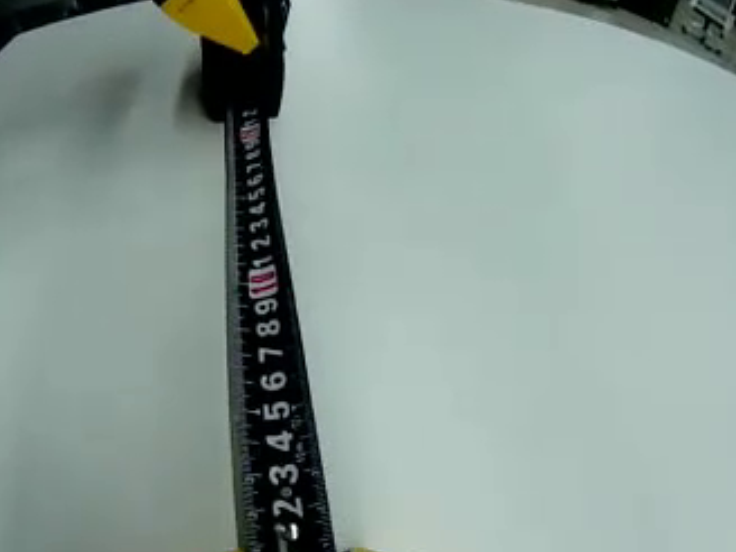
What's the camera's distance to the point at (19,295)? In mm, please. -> It's roughly 162 mm from the lens.
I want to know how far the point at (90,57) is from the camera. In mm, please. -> 312 mm.
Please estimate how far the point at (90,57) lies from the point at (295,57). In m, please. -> ~0.174 m
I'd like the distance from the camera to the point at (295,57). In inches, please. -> Roughly 12.1 in.
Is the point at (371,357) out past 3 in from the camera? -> yep
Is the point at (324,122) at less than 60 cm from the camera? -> yep
